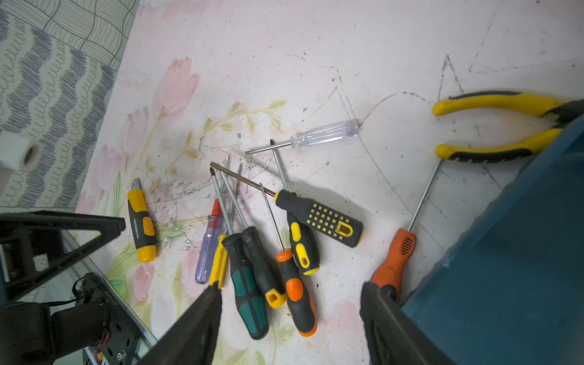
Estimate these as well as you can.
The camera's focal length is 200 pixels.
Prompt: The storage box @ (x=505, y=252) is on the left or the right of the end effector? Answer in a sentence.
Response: In this image, the storage box sits on the gripper's right.

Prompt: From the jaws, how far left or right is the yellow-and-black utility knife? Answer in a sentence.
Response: Measured sideways from the fingers, the position of the yellow-and-black utility knife is 24.2 centimetres to the left.

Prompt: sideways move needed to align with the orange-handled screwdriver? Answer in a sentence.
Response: Centering the tool tip on the orange-handled screwdriver calls for a sideways translation of 9.1 centimetres to the right.

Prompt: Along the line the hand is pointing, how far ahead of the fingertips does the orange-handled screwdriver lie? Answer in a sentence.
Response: Along the tool axis, the orange-handled screwdriver sits beyond the tool tip by 7.0 centimetres.

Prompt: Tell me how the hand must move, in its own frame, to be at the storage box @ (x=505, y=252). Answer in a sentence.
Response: In the end effector's frame, the offset from the fingertips to the storage box @ (x=505, y=252) is 17.0 centimetres to the right, 3.2 centimetres down and 5.9 centimetres forward.

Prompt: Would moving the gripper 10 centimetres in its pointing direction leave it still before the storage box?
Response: Nope

